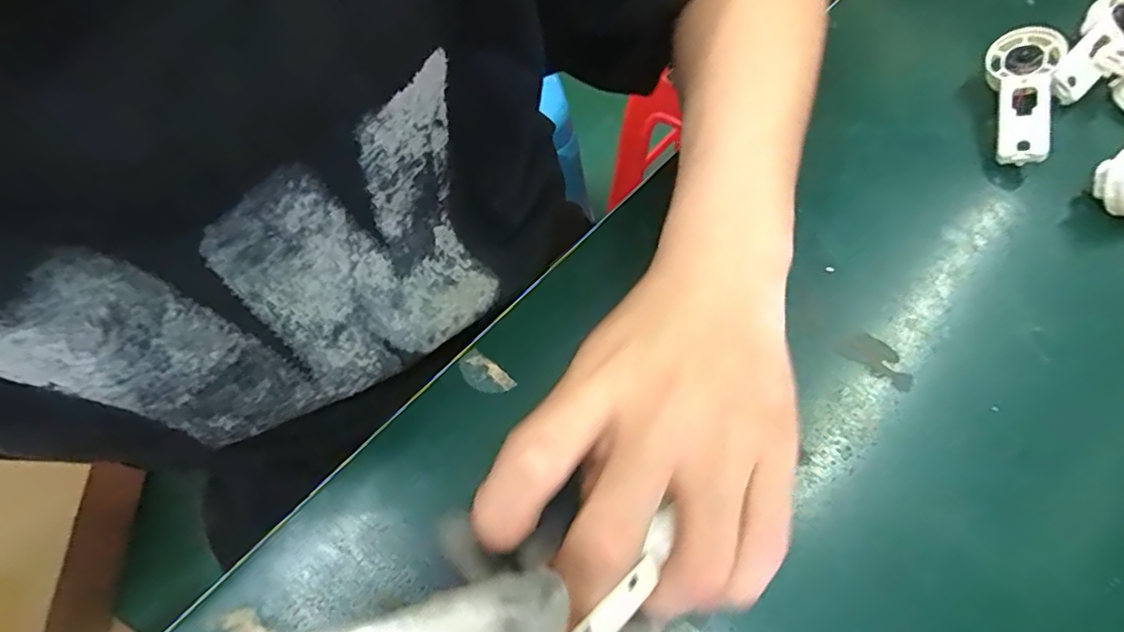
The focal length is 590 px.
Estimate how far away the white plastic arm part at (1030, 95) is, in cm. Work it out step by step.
Opposite edges: (1031, 25), (1006, 165)
Actual size ≈ 8.5 cm
Apparent size = √((1031 − 1006)² + (165 − 25)²) = 142 px
Distance = focal length × actual size ÷ apparent size = 590 × 8.5 ÷ 142 = 35.3 cm
